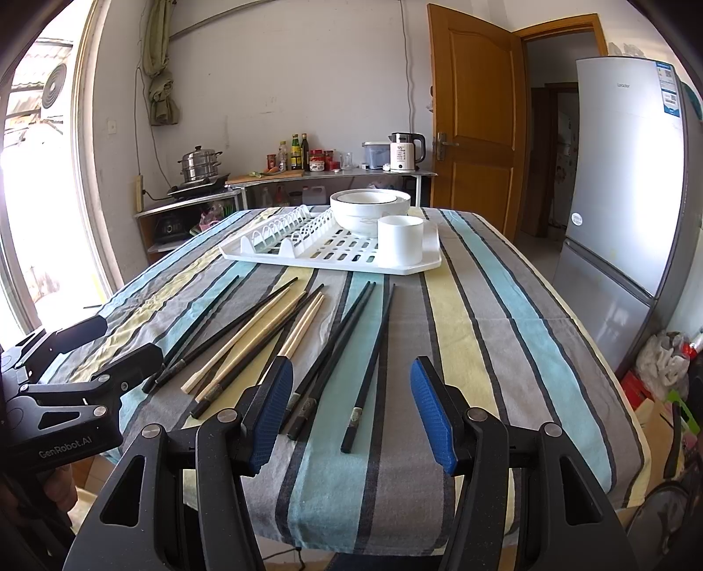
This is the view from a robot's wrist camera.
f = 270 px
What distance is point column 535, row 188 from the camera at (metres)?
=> 2.439 metres
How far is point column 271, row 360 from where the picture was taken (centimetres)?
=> 24.5 centimetres
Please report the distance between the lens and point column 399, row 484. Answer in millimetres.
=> 141 millimetres
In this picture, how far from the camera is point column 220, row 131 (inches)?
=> 58.7 inches
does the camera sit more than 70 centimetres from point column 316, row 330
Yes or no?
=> no
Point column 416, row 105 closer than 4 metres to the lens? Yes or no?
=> yes
